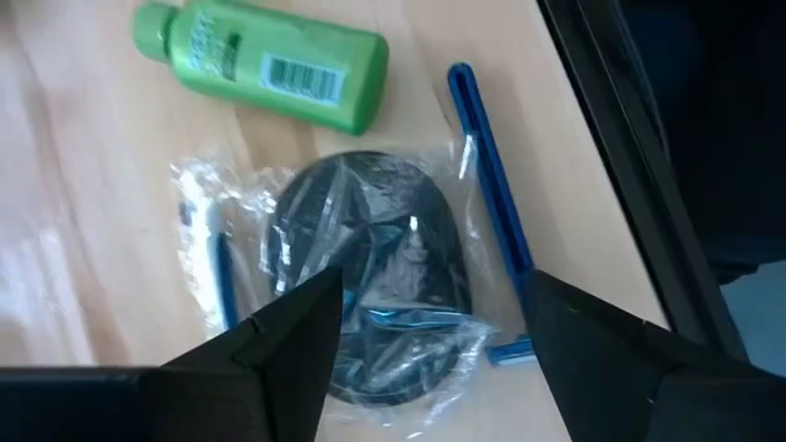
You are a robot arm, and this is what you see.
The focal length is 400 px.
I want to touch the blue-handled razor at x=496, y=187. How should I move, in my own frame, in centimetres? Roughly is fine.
Right 3 cm, then up 1 cm, then forward 6 cm.
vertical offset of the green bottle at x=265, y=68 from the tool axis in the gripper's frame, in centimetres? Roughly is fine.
Up 6 cm.
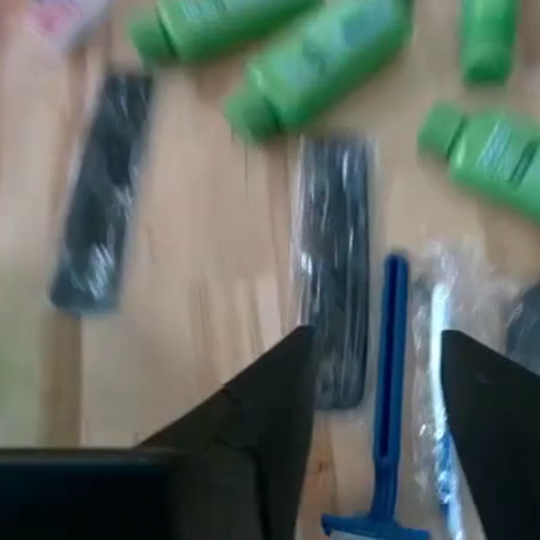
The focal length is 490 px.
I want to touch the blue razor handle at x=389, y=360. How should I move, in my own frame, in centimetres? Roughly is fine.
Right 1 cm, then down 4 cm, then forward 7 cm.
